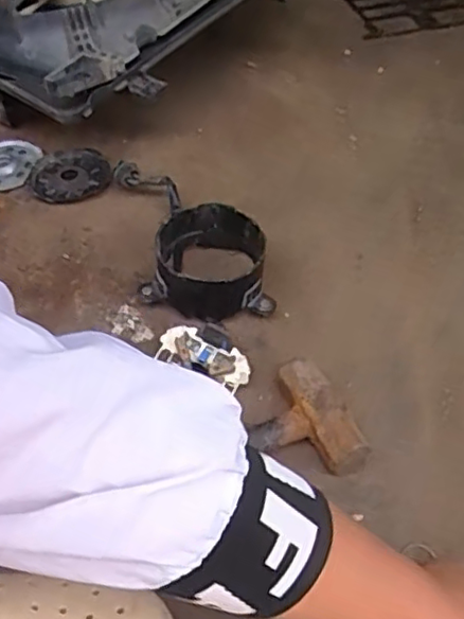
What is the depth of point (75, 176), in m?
0.841
